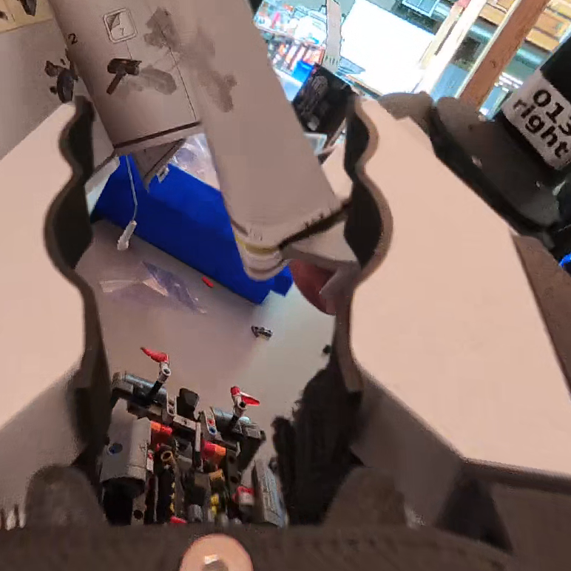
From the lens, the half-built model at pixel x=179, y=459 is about 40.7 cm away.
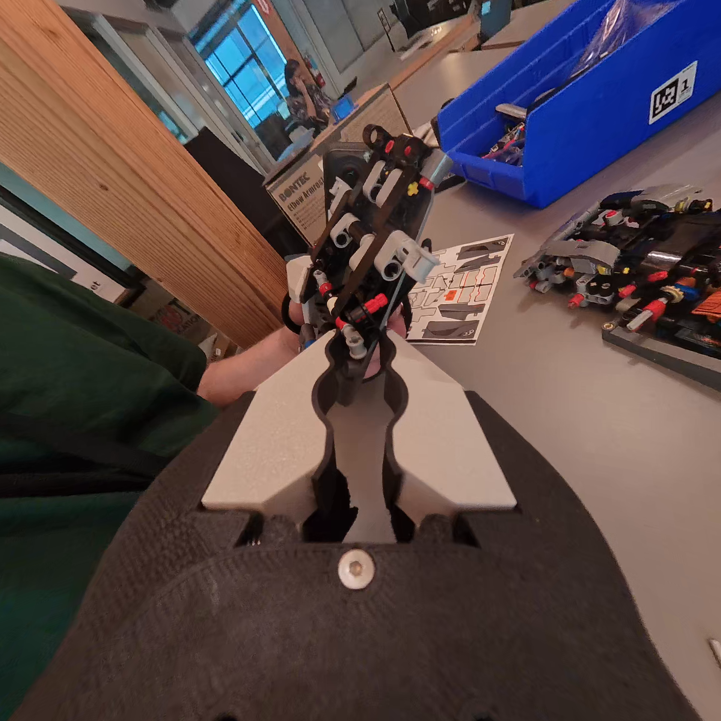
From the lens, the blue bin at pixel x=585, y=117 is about 28.3 cm away.
